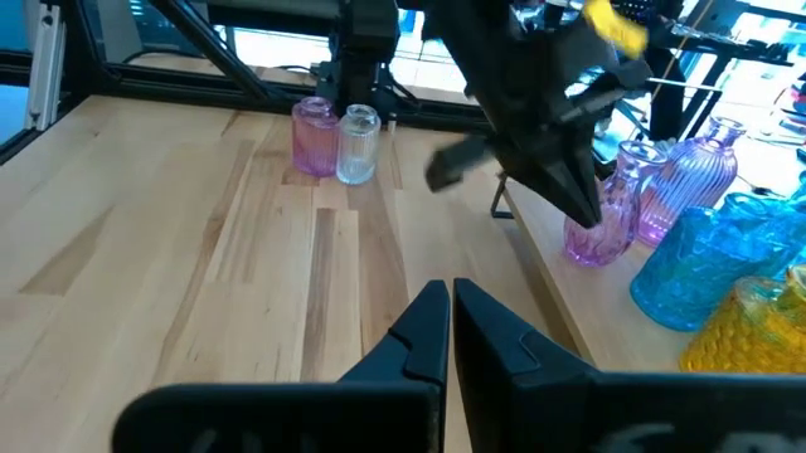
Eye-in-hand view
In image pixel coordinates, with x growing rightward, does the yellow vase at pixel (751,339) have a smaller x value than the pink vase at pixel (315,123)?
no

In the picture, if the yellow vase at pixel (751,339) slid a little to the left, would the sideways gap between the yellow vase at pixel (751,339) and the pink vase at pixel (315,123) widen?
no

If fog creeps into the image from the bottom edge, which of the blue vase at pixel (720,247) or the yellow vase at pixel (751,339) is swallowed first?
the yellow vase

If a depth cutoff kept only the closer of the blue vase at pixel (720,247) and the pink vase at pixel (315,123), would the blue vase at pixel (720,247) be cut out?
no

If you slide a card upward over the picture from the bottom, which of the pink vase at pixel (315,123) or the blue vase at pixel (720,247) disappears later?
the pink vase

